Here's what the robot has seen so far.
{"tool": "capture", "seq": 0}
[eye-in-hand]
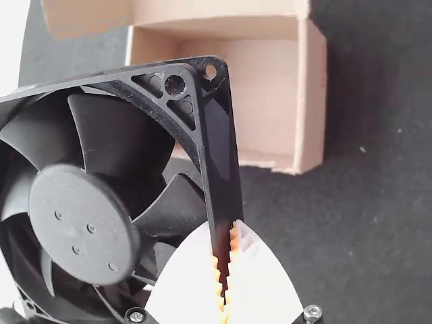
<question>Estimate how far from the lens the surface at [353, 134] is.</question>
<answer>34.0 cm</answer>
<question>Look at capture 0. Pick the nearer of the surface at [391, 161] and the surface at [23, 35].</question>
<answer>The surface at [391, 161]</answer>
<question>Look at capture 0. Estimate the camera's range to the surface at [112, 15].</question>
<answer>31.6 cm</answer>
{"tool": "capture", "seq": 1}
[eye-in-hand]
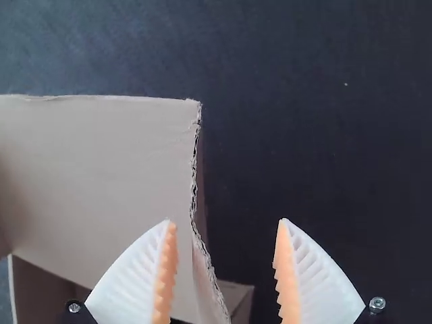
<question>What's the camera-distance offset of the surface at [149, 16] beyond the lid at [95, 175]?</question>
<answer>14.6 cm</answer>
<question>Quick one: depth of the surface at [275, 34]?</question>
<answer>27.8 cm</answer>
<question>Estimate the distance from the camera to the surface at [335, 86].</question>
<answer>26.4 cm</answer>
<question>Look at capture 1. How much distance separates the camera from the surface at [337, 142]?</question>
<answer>26.2 cm</answer>
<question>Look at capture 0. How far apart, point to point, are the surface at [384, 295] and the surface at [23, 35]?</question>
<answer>72.4 cm</answer>
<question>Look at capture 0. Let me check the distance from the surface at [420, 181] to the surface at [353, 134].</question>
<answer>8.4 cm</answer>
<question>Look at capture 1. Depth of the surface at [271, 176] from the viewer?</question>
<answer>27.5 cm</answer>
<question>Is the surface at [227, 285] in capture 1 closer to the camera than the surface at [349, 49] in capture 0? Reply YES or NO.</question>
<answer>YES</answer>
